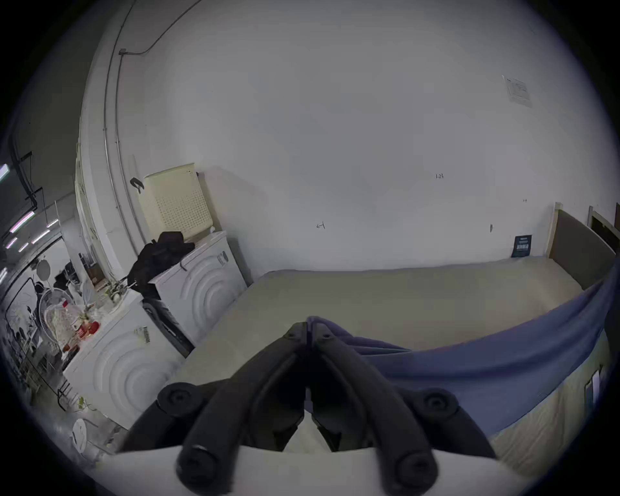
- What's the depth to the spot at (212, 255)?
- 0.958 m
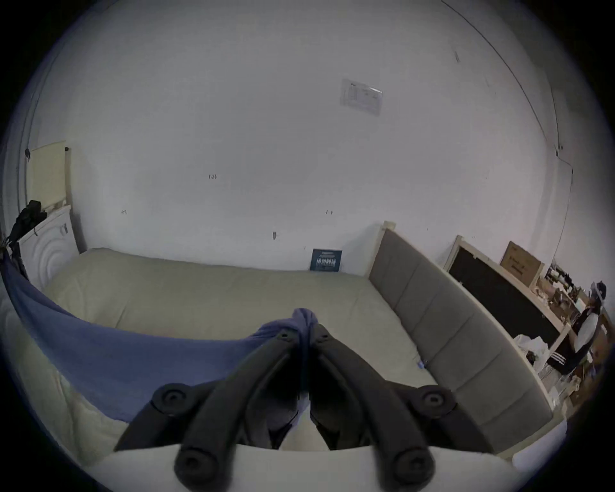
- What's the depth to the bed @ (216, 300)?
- 0.680 m
